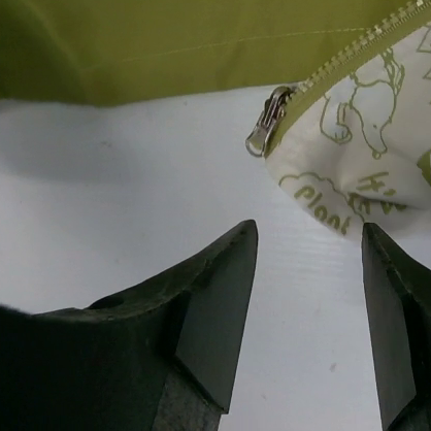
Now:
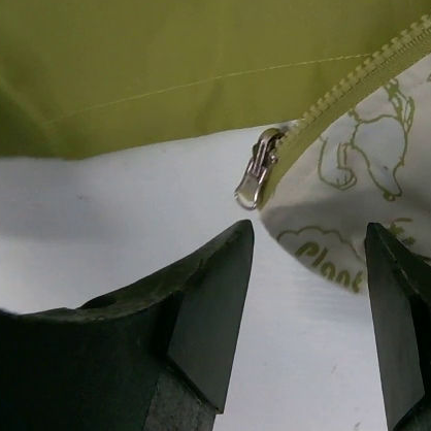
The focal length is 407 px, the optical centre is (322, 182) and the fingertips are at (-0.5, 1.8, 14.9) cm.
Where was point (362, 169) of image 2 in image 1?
[357, 127]
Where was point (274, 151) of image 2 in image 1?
[284, 105]
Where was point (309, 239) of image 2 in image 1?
[307, 183]
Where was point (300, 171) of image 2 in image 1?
[304, 125]
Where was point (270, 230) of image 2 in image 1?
[273, 176]
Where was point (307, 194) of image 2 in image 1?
[308, 145]
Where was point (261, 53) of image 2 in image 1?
[283, 21]
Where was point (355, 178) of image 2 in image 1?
[350, 135]
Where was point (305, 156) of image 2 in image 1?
[310, 111]
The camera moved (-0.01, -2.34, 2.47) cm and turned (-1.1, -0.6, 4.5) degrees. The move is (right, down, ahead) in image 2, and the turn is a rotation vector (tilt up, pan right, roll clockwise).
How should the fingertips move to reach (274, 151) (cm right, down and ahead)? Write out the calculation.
Same point in image 1: (284, 105)
Lens distortion: small
Corrected for the turn = (284, 105) rotated by (1.1, 0.6, -4.5) degrees = (282, 100)
Shift in y = 100 − 151 = -51 px
Pixels from centre = 100 − 182 = -82 px
Depth = (focal length × move down − pixels from centre × move ahead) ÷ shift = (407 × (-2.34) − (-82) × 2.47) ÷ (-51) = (-952.38 − (-202.54)) ÷ (-51) = -749.84 ÷ (-51) = 14.7 cm
Right of the camera = (x − centre x) × depth ÷ focal length = (274 − 322) × 14.7 ÷ 407 = -1.7 cm
Down from the camera = (y − centre y) × depth ÷ focal length = (151 − 182) × 14.7 ÷ 407 = -1.1 cm
Offset = (right, down, depth) − fingertips = (-1.7, -1.1, 14.7) − (-0.5, 1.8, 14.9) = (-1.2, -2.9, -0.2) cm
Between the fingers? no
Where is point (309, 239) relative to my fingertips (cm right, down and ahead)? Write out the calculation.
Same point in image 1: (307, 183)
Lens distortion: small
Corrected for the turn = (307, 183) rotated by (1.1, 0.6, -4.5) degrees = (311, 176)
Shift in y = 176 − 239 = -63 px
Pixels from centre = 176 − 182 = -6 px
Depth = (focal length × move down − pixels from centre × move ahead) ÷ shift = (407 × (-2.34) − (-6) × 2.47) ÷ (-63) = (-952.38 − (-14.82)) ÷ (-63) = -937.56 ÷ (-63) = 14.9 cm
Right of the camera = (x − centre x) × depth ÷ focal length = (309 − 322) × 14.9 ÷ 407 = -0.5 cm
Down from the camera = (y − centre y) × depth ÷ focal length = (239 − 182) × 14.9 ÷ 407 = 2.1 cm
Offset = (right, down, depth) − fingertips = (-0.5, 2.1, 14.9) − (-0.5, 1.8, 14.9) = (0.0, 0.3, 0.0) cm
Between the fingers? yes
